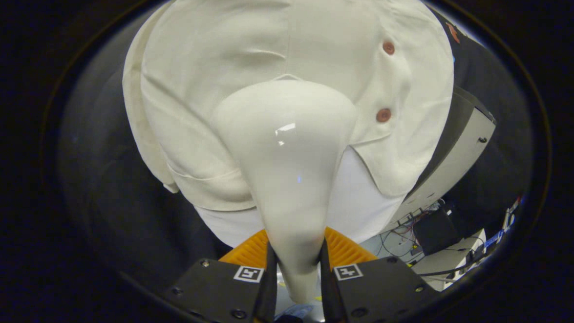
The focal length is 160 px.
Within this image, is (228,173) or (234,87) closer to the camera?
(234,87)

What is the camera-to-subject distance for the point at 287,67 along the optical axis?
0.316 ft

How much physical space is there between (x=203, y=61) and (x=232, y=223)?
0.717ft

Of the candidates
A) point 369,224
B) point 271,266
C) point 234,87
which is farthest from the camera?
point 369,224

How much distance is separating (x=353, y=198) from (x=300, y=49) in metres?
0.202

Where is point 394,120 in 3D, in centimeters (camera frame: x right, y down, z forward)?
(10.4, -4.6, 12.5)

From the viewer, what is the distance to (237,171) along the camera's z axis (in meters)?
0.151

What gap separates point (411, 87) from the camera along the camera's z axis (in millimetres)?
104

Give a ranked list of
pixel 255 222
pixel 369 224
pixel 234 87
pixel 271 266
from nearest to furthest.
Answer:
pixel 271 266, pixel 234 87, pixel 255 222, pixel 369 224

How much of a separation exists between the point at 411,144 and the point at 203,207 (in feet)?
0.909

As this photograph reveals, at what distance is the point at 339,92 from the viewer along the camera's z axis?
0.353 ft

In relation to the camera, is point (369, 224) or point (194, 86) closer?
point (194, 86)

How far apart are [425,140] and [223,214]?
28.9 cm

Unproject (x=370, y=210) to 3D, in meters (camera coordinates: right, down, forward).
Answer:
(0.131, 0.090, 0.218)

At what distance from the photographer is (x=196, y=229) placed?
0.357m

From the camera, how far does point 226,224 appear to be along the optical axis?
0.203m

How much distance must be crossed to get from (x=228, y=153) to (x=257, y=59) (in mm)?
95

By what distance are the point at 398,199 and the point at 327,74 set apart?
0.803ft

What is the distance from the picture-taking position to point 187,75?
0.087 m

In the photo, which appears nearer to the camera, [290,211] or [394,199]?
[290,211]

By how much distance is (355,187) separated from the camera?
183 millimetres

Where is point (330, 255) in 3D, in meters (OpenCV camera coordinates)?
(0.028, 0.073, 0.086)

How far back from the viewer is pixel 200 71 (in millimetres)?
88
